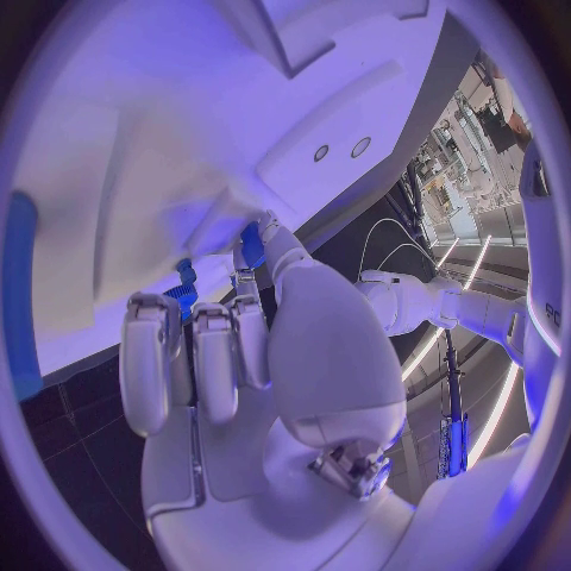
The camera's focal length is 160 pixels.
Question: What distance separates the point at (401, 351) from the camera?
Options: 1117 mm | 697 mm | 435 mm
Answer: 1117 mm

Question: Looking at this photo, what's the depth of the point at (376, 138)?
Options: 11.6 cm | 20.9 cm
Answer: 11.6 cm

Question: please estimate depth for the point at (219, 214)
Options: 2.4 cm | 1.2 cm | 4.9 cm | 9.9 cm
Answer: 9.9 cm

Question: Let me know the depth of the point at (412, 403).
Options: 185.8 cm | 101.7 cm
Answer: 185.8 cm

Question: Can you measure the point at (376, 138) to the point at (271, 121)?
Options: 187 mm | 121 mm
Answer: 121 mm

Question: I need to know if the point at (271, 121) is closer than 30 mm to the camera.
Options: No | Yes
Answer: No

